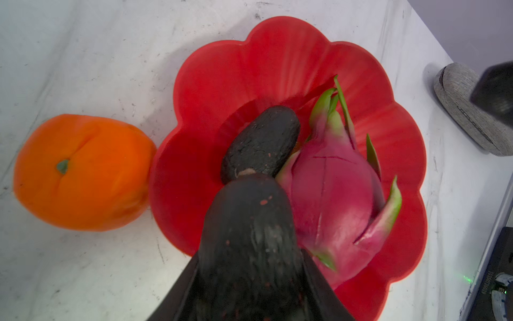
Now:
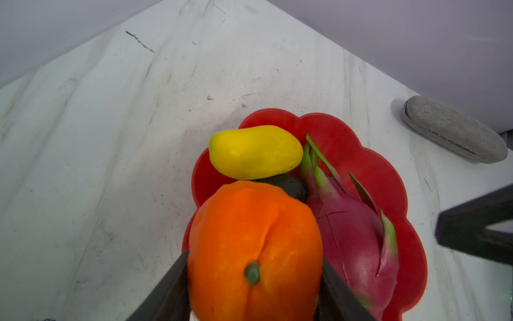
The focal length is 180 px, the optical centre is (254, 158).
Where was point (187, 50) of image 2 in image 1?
out of view
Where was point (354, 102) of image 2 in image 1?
[387, 53]
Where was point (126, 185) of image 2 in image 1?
[82, 79]
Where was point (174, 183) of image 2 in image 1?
[151, 92]
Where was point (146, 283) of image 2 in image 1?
hidden
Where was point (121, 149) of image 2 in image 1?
[77, 27]
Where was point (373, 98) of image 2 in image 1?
[408, 54]
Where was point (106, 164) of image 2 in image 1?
[53, 42]
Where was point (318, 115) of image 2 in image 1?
[354, 47]
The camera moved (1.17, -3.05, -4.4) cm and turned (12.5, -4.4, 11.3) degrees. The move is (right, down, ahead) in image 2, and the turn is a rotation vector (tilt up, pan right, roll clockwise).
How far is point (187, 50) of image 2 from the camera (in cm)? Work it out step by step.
Match in image 1: out of view, so can't triangulate
Estimated depth ≈ 32.3 cm
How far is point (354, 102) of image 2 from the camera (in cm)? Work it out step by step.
Match in image 1: (387, 53)
Lens distortion: small, but non-square pixels can throw off triangulation
Estimated depth ≈ 32.8 cm
